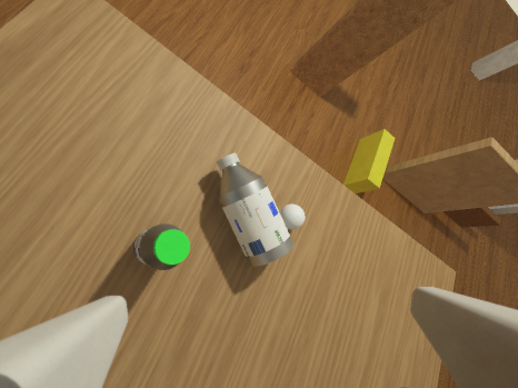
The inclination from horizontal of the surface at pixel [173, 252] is 0°.
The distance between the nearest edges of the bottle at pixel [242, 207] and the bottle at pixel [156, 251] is 3.0 inches.
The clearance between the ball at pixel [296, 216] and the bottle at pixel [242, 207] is 0.6 inches.
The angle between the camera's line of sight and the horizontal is 60°.
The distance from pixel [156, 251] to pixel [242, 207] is 5.8 inches.
